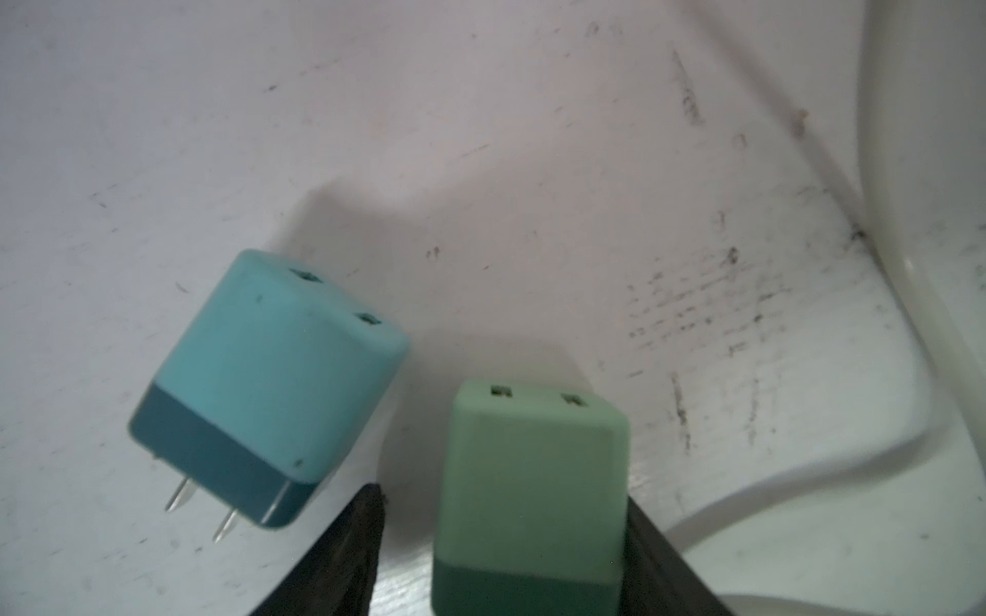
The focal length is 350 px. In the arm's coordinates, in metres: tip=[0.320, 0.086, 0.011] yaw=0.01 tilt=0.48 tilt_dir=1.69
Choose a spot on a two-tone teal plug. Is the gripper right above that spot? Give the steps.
Two-tone teal plug: at (268, 386)
Spot straight below the gripper: (487, 499)
Error right in the image ≈ -0.045 m
Error up in the image ≈ 0.034 m
Image right, in the arm's axes = (cos(yaw), sin(yaw)) = (cos(0.01), sin(0.01)) = (1.000, 0.010)
Image up, in the arm's axes = (-sin(yaw), cos(yaw)) = (-0.010, 1.000)
Move = error right * image right + error up * image up = -0.045 * (1.000, 0.010) + 0.034 * (-0.010, 1.000) = (-0.045, 0.034) m
New position = tip + move = (0.320, 0.086) + (-0.045, 0.034) = (0.275, 0.120) m
Distance to move = sqrt((-0.045)^2 + 0.034^2) = 0.056 m
Lined up (within 0.02 m)? 0.056 >= 0.02, so no
